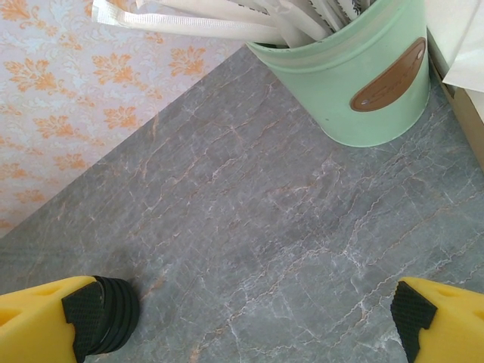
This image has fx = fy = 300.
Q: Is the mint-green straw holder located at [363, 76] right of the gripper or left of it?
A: Right.
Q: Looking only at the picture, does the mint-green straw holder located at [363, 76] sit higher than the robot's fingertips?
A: Yes.
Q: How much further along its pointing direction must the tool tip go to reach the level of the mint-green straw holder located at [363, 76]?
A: 0.119m from the fingertips.
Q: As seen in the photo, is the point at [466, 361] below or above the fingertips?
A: In the photo, the point at [466, 361] is below the fingertips.
